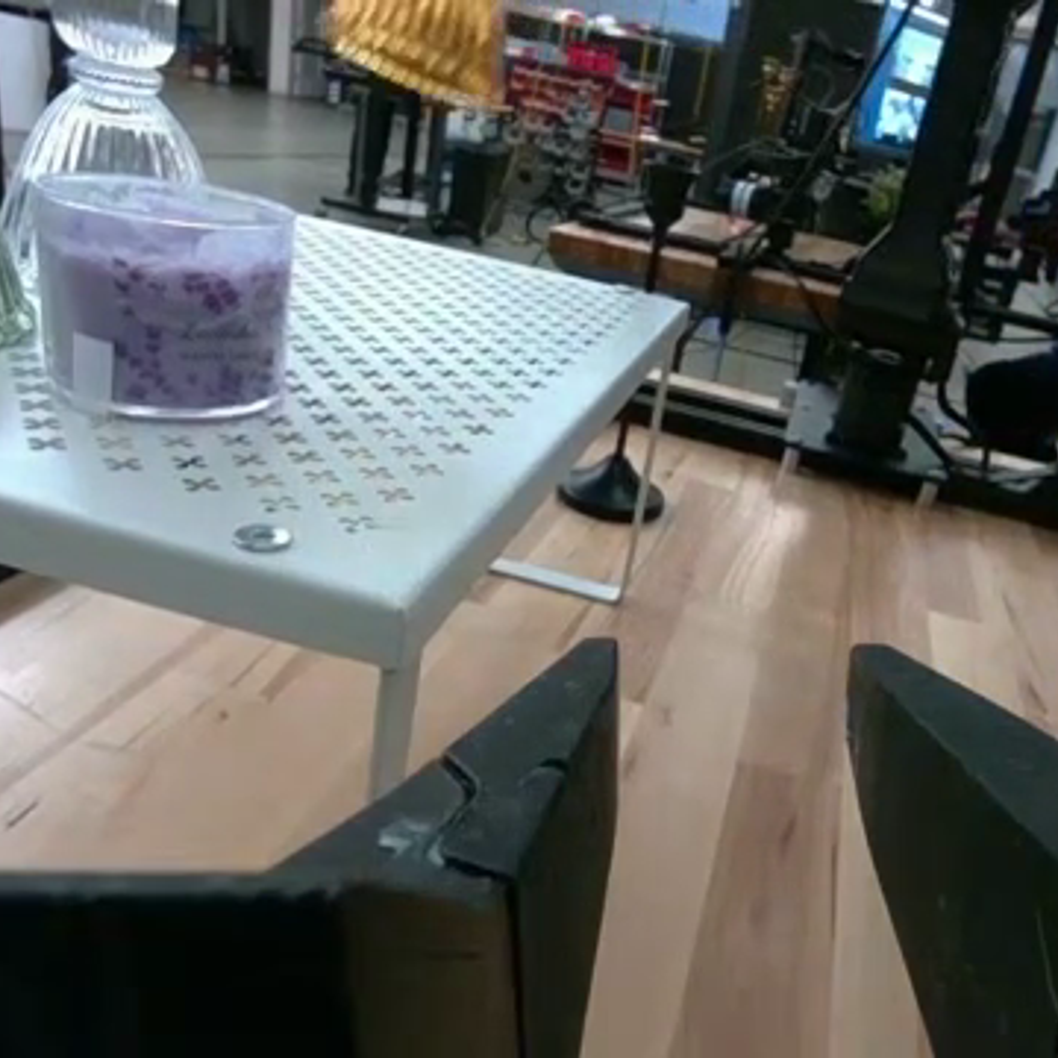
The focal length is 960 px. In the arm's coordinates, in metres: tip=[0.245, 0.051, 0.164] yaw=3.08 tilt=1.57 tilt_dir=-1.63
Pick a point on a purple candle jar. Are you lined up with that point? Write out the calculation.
Purple candle jar: pixel (163, 254)
Going straight down, the gripper lands: below the image
Gap right in the image ≈ -0.121 m
Gap up in the image ≈ 0.108 m
Image right, in the arm's axes = (cos(yaw), sin(yaw)) = (cos(3.08), sin(3.08)) = (-0.998, 0.062)
Image up, in the arm's axes = (-sin(yaw), cos(yaw)) = (-0.062, -0.998)
Move = gap right × image right + gap up × image up = -0.121 × (-0.998, 0.062) + 0.108 × (-0.062, -0.998) = (0.114, -0.115) m
Goal = tip + move = (0.245, 0.051) + (0.114, -0.115) = (0.359, -0.064) m
Distance to move = √(0.114² + (-0.115)²) = 0.162 m
Lined up (within 0.02 m)? 0.162 ≥ 0.02, so no
